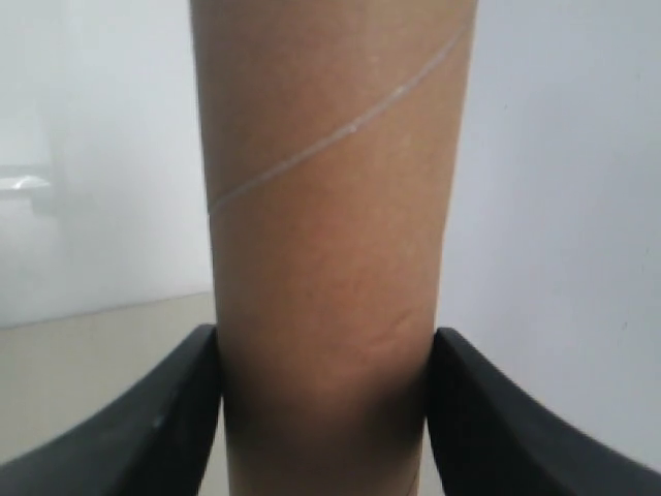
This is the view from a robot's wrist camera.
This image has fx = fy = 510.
- Say the depth of the spot at pixel (46, 341). (Unit: millimeters) Answer in JSON.
- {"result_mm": 605}
- In terms of distance from the camera, does the spot at pixel (101, 17) exceed the spot at pixel (499, 384)? Answer in JSON.
- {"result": true}
- I'd like to know which is nearer the camera: the spot at pixel (343, 435) or the spot at pixel (571, 316). Answer in JSON.
- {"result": "spot at pixel (343, 435)"}
- How much distance separates the camera from the spot at pixel (549, 163), in millimeters? Answer in JSON.
- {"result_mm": 389}
